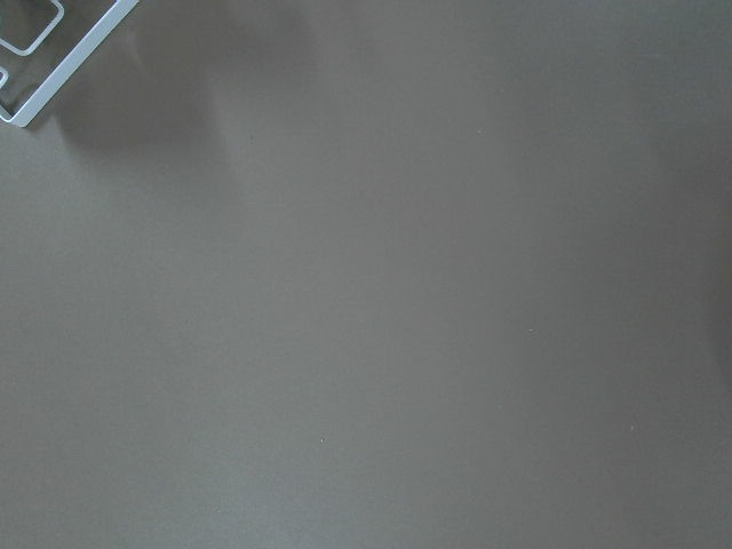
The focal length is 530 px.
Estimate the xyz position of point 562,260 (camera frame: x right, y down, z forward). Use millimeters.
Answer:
(132, -11, 357)

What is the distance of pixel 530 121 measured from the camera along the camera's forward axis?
358 millimetres

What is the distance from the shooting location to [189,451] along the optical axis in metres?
0.388

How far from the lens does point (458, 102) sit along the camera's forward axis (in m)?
0.363

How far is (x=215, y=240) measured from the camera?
38.3 centimetres

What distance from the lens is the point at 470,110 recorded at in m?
0.362

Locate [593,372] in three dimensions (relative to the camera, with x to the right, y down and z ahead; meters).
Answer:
(0.152, 0.064, 0.356)

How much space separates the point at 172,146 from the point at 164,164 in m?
0.014

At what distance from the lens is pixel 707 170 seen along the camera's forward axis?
34.6 cm

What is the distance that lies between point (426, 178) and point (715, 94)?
0.195 meters

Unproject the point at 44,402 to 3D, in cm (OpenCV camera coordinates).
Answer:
(-24.3, 9.5, 40.0)

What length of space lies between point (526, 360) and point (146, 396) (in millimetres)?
274

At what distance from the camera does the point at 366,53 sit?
0.368 m

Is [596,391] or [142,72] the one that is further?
[142,72]

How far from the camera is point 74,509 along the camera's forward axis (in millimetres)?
399

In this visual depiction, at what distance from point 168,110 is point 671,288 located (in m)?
0.370

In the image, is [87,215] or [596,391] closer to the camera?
[596,391]

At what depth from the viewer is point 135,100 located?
0.387 metres

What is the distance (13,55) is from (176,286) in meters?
0.212

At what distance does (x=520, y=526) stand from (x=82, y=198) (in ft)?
1.285
